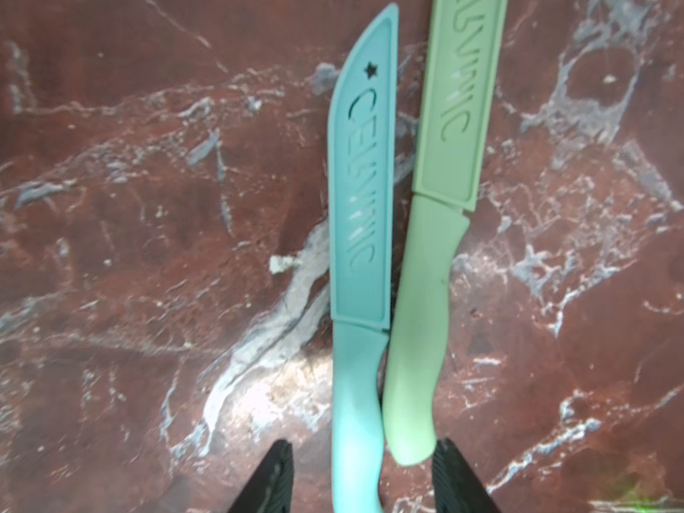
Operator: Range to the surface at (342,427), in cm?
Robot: Approximately 11.8 cm
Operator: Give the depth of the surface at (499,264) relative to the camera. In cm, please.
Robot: Approximately 11.4 cm
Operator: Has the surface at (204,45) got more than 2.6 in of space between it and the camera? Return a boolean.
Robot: True
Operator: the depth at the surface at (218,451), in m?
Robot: Approximately 0.131 m
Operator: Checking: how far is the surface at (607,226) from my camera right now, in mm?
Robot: Approximately 111 mm
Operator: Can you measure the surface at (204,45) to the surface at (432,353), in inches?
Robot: Approximately 4.3 in
